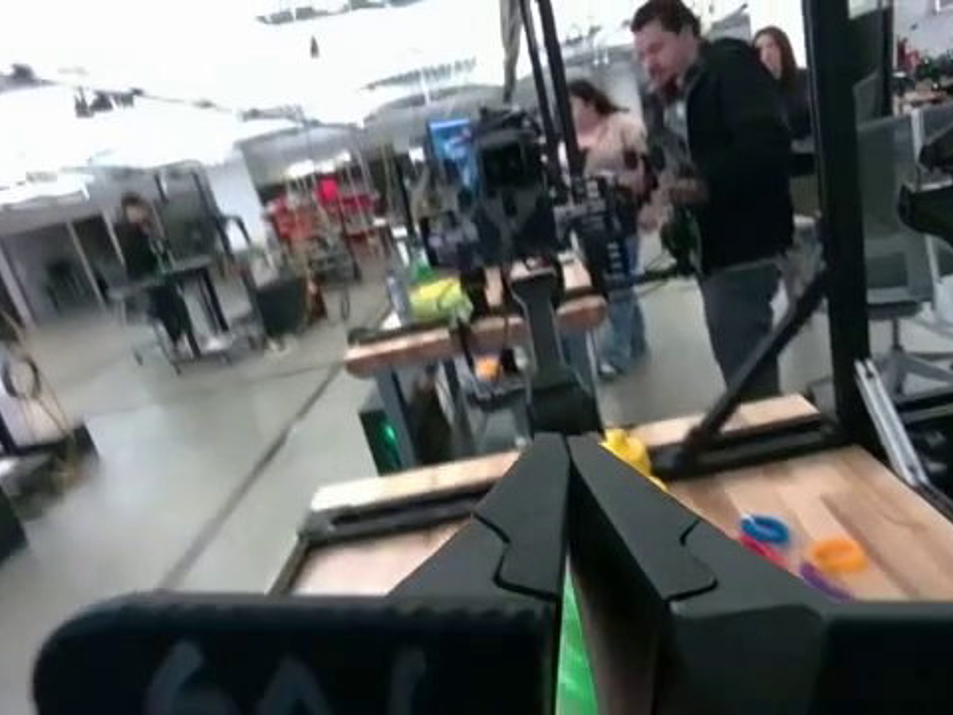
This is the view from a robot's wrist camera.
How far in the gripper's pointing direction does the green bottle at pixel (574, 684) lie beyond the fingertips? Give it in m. 0.203
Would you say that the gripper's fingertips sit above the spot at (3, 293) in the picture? No.
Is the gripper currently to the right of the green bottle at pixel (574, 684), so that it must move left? No.
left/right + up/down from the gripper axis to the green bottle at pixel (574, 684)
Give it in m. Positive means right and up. 0.031, -0.260
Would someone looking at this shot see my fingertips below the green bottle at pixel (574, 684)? No.
